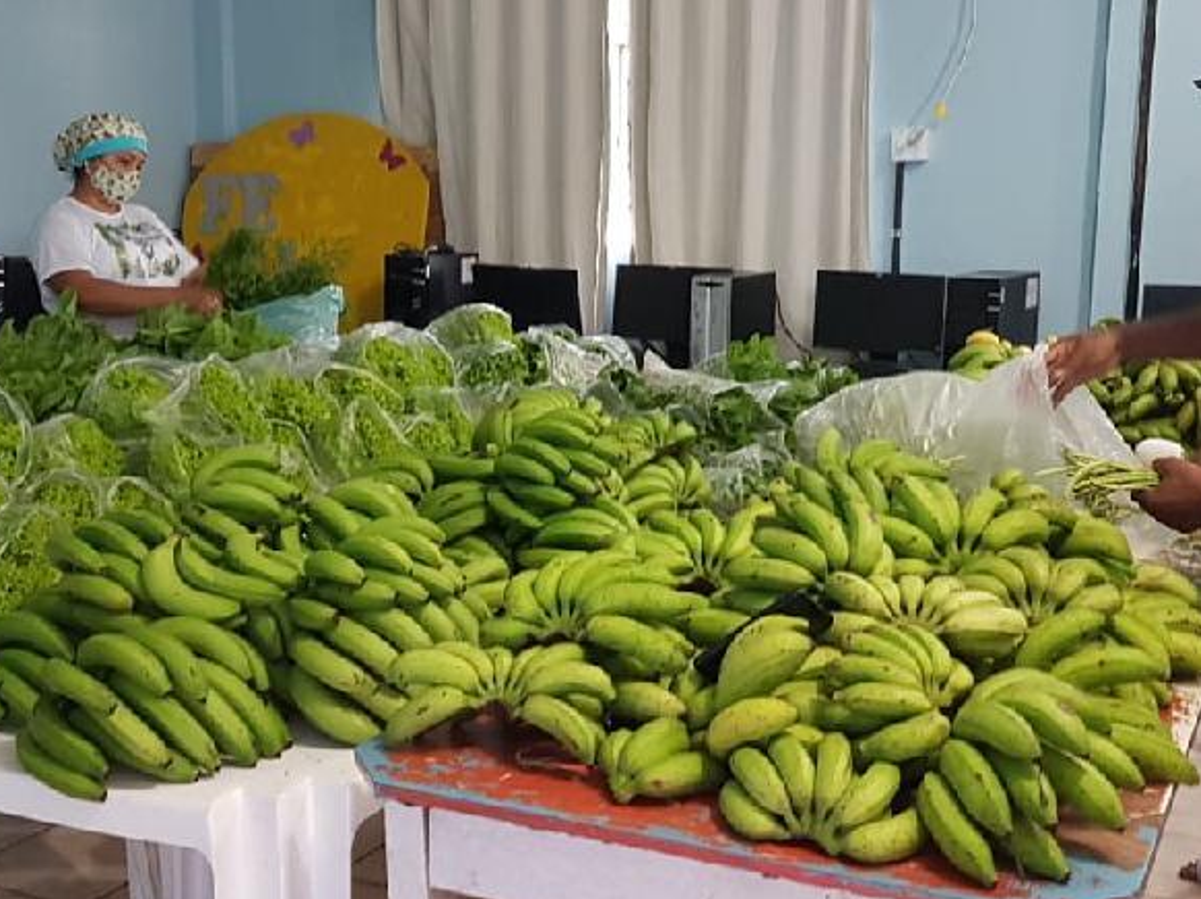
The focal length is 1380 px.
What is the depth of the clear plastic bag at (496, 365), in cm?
304.3
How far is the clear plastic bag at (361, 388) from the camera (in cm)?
271.1
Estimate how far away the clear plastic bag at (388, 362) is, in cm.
290.0
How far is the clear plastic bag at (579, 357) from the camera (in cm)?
320.7
